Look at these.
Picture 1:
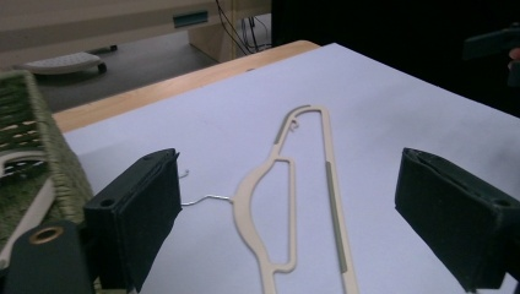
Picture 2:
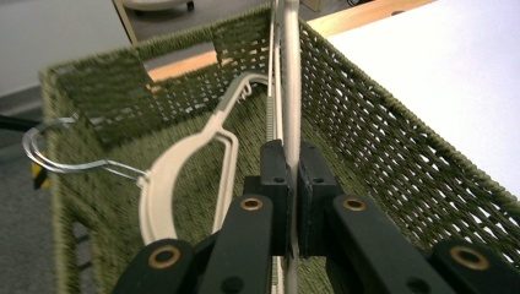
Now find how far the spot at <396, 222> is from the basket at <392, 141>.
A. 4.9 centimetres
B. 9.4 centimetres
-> B. 9.4 centimetres
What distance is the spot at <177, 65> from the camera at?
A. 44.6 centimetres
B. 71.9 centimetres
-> A. 44.6 centimetres
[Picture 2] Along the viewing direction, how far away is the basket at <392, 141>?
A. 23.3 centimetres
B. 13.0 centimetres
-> A. 23.3 centimetres
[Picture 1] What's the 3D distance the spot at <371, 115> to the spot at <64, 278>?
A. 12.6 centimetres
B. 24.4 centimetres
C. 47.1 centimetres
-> C. 47.1 centimetres
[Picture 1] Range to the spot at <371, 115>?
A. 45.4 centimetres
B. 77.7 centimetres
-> A. 45.4 centimetres
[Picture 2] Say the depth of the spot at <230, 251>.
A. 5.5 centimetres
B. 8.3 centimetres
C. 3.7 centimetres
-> A. 5.5 centimetres
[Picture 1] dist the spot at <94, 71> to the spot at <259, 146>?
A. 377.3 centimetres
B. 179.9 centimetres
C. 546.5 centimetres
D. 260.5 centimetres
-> B. 179.9 centimetres
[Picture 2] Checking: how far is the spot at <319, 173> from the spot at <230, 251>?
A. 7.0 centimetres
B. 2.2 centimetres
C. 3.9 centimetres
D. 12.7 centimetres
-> C. 3.9 centimetres
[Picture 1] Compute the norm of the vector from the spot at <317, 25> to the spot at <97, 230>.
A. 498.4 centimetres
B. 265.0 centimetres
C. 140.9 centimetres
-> C. 140.9 centimetres
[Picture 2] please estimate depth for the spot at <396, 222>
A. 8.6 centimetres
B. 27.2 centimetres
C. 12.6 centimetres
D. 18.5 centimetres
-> B. 27.2 centimetres
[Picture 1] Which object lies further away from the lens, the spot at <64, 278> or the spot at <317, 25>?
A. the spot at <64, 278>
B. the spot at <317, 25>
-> B. the spot at <317, 25>
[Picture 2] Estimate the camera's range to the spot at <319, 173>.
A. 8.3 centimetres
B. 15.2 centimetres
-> A. 8.3 centimetres
